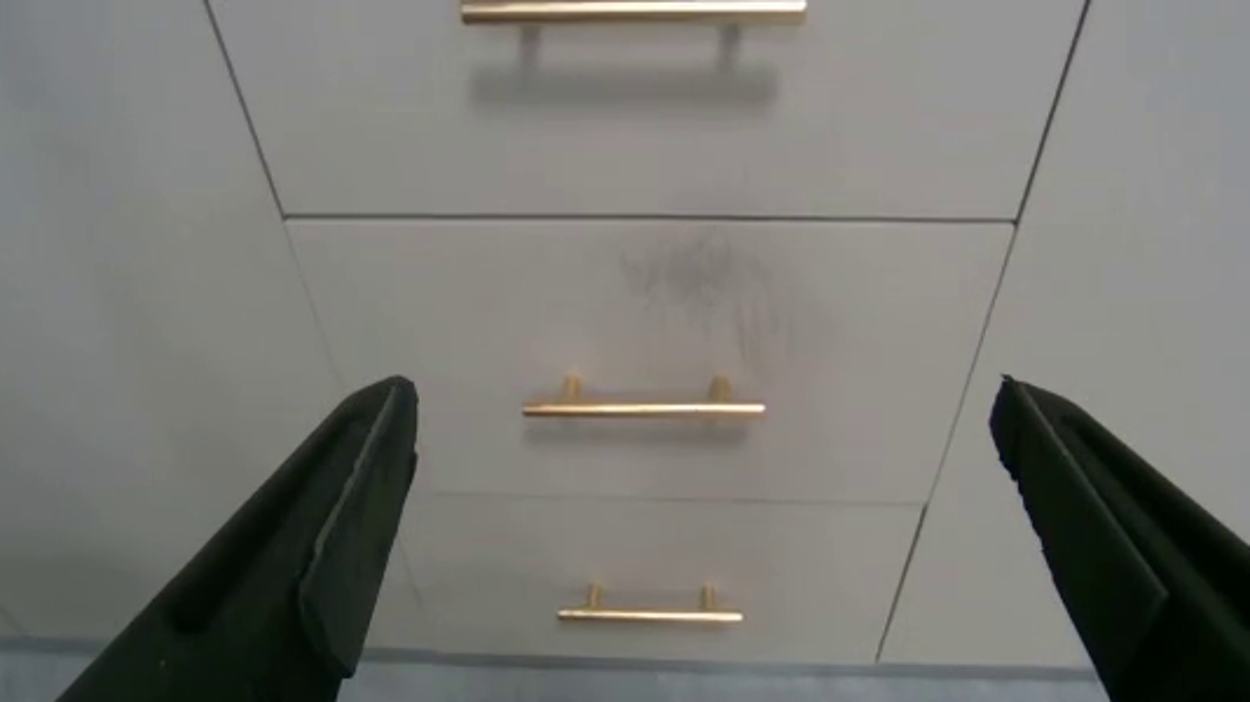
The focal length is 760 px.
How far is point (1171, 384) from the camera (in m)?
0.465
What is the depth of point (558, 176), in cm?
38.9
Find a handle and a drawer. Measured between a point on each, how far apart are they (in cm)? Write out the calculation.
Handle: at (588, 611), depth ≈ 62.2 cm
Drawer: at (862, 113), depth ≈ 36.1 cm
Offset across the image ≈ 33.8 cm
Depth offset = 62.2 - 36.1 = 26.1 cm
Distance = √(offset across the image² + depth offset²) = √(33.8² + 26.1²) = 42.7 cm
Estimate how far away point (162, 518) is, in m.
0.605
